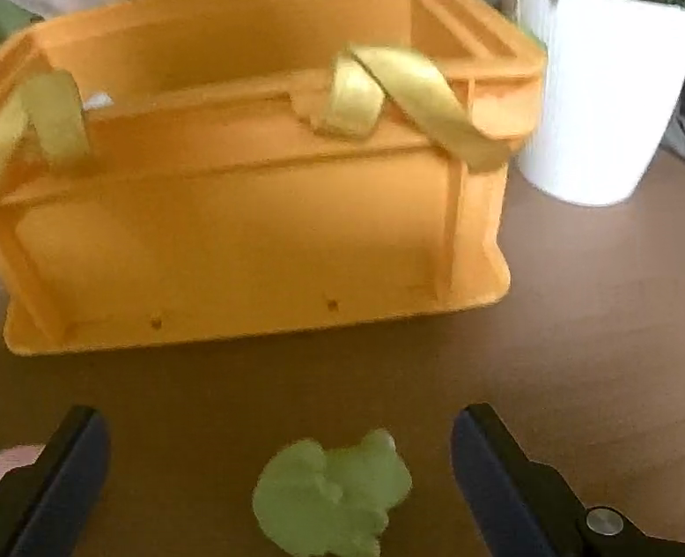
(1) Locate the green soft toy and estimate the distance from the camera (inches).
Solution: (330, 500), 7.0 in
